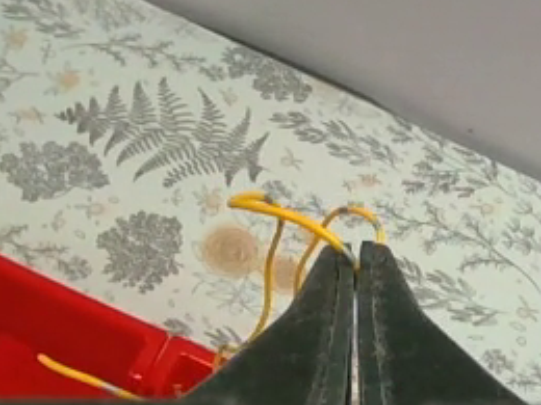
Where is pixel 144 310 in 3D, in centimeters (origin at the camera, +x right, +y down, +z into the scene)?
(-8.0, 6.9, 54.8)

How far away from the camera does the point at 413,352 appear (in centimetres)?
9.3

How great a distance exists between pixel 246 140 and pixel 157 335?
22.1 centimetres

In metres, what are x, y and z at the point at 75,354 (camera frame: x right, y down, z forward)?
(-0.113, 0.089, 0.504)

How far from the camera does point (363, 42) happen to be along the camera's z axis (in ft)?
2.077

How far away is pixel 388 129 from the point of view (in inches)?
25.91

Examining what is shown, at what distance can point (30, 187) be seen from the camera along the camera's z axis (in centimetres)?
59.0

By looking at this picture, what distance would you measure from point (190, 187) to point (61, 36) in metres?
0.179

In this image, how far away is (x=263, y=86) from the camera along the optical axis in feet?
2.196

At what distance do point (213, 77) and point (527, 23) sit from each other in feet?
0.834

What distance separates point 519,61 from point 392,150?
12.5 centimetres

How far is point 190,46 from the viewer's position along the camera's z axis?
2.241 ft

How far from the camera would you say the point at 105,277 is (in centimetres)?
55.8

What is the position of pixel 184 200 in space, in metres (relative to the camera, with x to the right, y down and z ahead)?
(-0.060, -0.002, 0.599)

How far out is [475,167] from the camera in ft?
2.126

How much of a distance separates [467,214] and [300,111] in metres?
0.157

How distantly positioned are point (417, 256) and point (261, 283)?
0.115 m

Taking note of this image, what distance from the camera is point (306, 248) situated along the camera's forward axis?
588 millimetres
